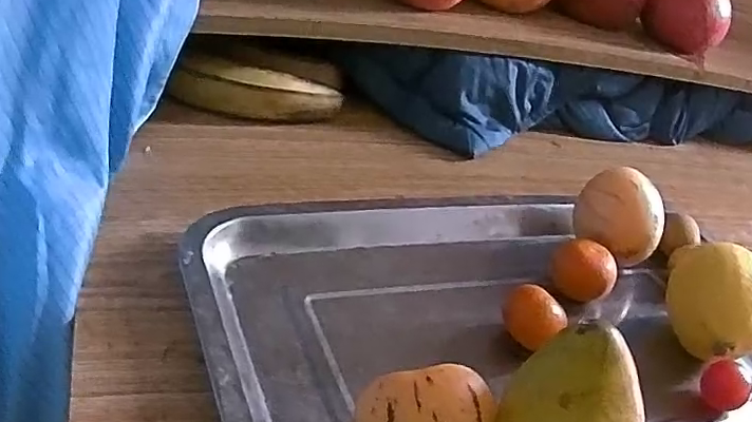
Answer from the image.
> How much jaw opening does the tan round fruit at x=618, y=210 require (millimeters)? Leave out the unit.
49
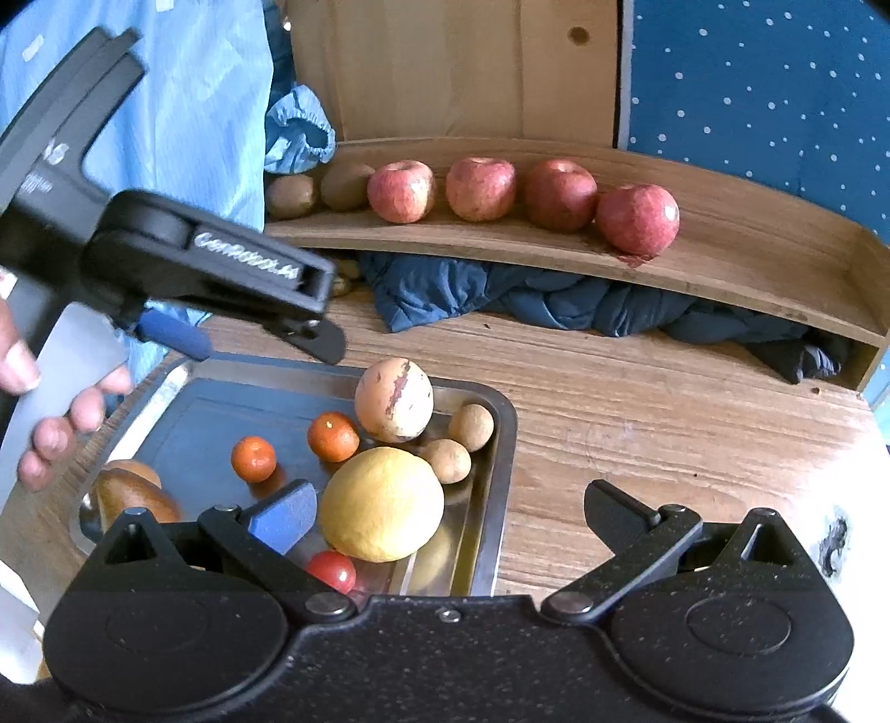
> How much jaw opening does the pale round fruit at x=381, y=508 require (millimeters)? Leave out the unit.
59
